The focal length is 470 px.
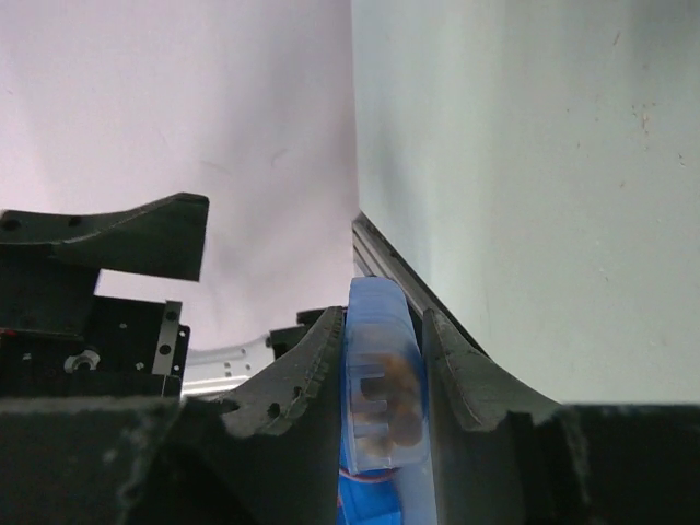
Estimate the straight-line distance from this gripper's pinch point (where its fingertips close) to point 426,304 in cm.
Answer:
34.8

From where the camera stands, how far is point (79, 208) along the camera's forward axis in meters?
0.707

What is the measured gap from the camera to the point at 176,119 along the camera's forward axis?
2.256ft

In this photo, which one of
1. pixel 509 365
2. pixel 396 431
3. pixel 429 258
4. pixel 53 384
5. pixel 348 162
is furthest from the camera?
pixel 348 162

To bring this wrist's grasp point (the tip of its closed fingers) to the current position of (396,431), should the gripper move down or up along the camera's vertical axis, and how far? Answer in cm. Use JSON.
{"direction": "down", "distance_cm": 3.0}

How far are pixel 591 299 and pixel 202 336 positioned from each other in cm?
70.8

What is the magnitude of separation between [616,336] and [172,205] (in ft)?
0.712

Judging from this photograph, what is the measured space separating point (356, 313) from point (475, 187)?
218 mm

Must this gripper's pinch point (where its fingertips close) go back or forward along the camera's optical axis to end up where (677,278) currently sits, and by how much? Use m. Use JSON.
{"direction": "forward", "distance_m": 0.028}

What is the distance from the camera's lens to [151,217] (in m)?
0.227

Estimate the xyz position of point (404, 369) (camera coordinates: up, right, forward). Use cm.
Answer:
(-3.0, 1.5, 13.1)

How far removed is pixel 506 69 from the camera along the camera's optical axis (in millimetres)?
281

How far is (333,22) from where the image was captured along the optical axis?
67.7 centimetres

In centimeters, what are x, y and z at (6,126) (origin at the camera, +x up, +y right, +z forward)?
(17.8, -44.7, 64.9)

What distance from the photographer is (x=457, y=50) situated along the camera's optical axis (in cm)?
34.2

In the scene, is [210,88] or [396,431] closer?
[396,431]

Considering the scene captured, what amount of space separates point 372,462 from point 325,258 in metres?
0.690

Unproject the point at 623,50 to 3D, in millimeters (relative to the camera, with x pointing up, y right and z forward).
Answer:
(90, 116, 189)

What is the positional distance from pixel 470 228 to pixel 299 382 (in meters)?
0.295

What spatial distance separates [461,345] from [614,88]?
0.160 meters

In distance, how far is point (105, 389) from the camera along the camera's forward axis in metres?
0.246

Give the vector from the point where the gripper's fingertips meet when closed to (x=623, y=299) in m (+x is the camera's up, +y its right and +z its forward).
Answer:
(0.001, 0.115, 0.058)

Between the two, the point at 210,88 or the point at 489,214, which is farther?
the point at 210,88

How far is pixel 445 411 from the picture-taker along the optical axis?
8.6 centimetres

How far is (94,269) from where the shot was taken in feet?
0.848

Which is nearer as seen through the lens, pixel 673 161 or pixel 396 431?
pixel 396 431

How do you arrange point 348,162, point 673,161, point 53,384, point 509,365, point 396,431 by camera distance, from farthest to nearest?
point 348,162 → point 509,365 → point 53,384 → point 673,161 → point 396,431
